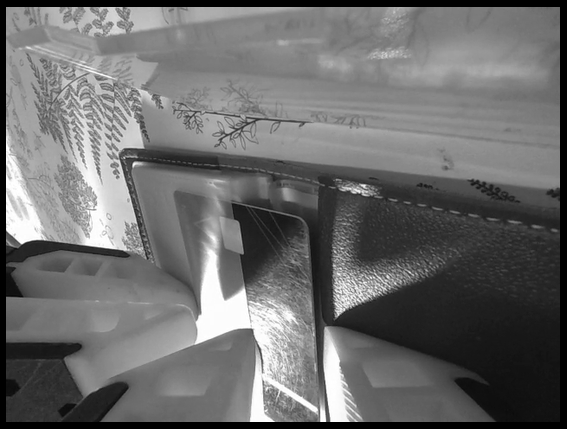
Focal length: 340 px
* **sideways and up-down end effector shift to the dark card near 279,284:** Left by 0 cm, then up by 1 cm.
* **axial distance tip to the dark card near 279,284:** 1 cm.
